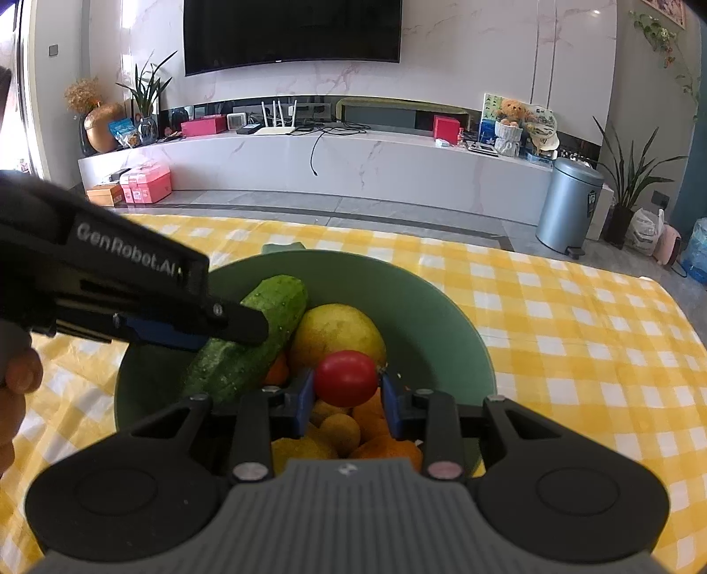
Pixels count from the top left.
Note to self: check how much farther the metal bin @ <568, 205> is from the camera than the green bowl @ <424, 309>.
948 millimeters

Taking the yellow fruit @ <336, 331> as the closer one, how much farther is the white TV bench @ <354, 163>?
1287 millimeters

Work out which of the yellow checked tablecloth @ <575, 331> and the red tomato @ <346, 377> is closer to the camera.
The red tomato

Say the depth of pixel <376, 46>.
1245 millimeters

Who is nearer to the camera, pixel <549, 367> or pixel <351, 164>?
Pixel <549, 367>

